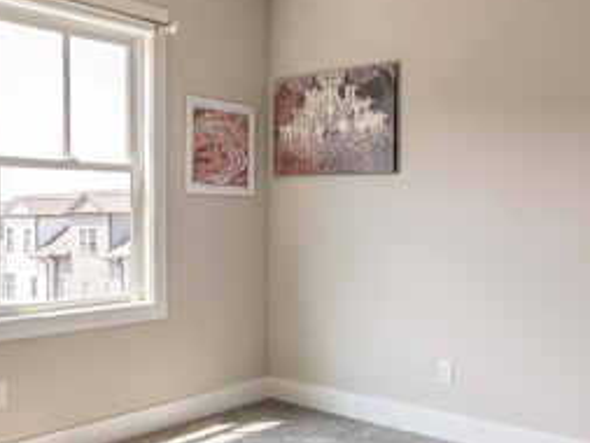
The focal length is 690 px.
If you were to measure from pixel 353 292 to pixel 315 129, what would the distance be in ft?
3.36

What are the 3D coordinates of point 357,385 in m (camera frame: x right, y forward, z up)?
(0.37, 4.09, -0.97)

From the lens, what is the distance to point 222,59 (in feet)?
14.0

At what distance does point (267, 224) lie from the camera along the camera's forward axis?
4.56 metres

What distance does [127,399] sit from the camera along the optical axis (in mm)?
3747

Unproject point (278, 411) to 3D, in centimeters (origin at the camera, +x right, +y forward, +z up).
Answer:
(-10, 422, -116)

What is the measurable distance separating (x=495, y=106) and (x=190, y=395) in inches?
92.9

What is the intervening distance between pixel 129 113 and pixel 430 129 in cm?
166

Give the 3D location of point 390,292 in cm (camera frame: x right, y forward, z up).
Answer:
(55, 395, -40)

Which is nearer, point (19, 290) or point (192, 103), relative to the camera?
point (19, 290)

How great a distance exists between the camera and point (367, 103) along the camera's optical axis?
13.2 ft

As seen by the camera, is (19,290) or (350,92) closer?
(19,290)

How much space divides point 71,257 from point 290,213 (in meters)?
1.43

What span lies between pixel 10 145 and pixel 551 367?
2805 mm

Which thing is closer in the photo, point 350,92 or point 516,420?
point 516,420

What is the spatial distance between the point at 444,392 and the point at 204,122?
2.07m

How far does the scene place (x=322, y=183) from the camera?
4264 mm

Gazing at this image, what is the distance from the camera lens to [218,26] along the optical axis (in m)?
4.23

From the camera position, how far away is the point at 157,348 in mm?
3900

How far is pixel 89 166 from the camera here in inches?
143

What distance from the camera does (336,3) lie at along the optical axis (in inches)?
165
